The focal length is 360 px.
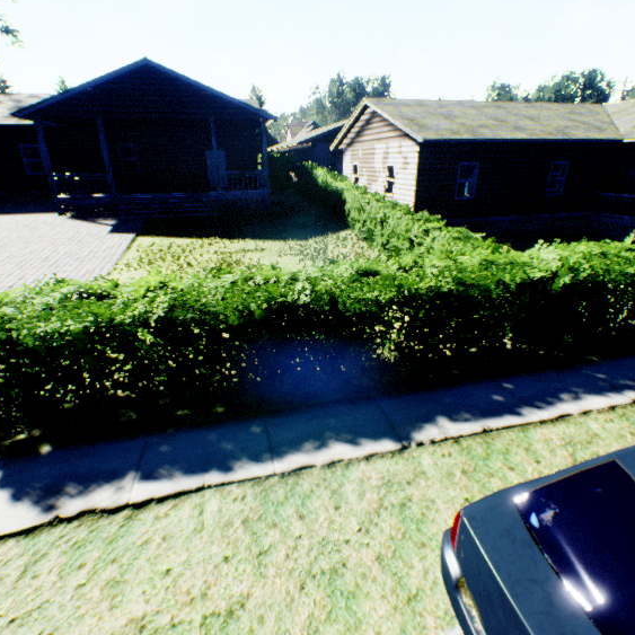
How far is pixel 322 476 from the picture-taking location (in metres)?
4.52

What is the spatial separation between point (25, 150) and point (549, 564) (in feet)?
124

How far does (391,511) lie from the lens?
4.09m

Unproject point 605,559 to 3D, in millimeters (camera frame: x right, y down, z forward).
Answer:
(1792, 1505, 2359)

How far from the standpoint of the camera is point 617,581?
2.27m

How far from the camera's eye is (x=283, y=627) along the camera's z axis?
311 centimetres

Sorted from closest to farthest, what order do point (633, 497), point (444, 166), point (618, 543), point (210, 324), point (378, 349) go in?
point (618, 543) < point (633, 497) < point (210, 324) < point (378, 349) < point (444, 166)

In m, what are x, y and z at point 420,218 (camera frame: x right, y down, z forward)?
(3.49, -3.41, 12.23)

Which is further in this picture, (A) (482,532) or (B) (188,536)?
(B) (188,536)

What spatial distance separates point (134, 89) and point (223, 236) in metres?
8.06

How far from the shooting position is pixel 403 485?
4.40 m

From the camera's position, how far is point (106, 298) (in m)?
4.98

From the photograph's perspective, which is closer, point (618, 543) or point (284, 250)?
point (618, 543)

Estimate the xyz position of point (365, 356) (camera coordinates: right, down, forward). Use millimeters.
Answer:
(786, 629, 5938)

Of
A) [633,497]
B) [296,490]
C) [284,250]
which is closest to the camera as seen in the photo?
[633,497]

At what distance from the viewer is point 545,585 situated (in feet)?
7.74

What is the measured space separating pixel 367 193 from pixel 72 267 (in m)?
12.1

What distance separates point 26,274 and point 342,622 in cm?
1221

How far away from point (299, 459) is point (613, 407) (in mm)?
4920

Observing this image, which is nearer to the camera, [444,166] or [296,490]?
[296,490]

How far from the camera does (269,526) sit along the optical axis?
393 centimetres

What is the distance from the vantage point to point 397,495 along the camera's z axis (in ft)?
14.0

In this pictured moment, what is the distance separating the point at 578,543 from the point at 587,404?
13.7 feet
